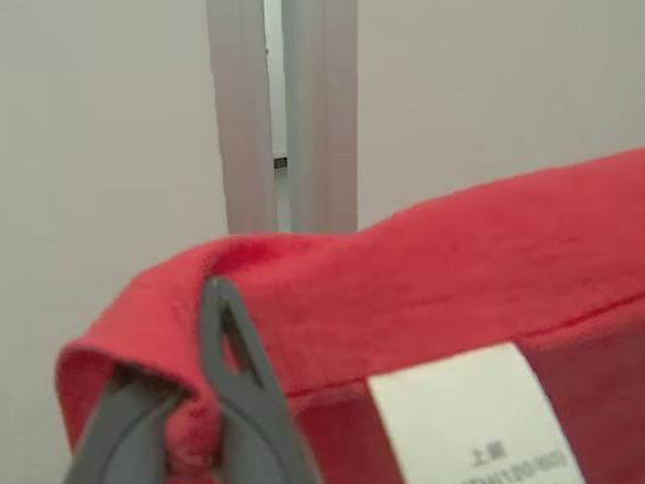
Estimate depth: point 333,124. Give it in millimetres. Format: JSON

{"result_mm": 349}

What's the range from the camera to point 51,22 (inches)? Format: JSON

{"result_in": 10.7}

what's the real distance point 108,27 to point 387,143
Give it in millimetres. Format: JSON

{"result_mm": 165}

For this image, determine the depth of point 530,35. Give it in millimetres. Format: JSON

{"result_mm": 382}

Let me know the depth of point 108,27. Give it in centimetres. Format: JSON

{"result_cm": 28.4}

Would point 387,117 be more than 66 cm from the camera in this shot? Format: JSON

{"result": false}

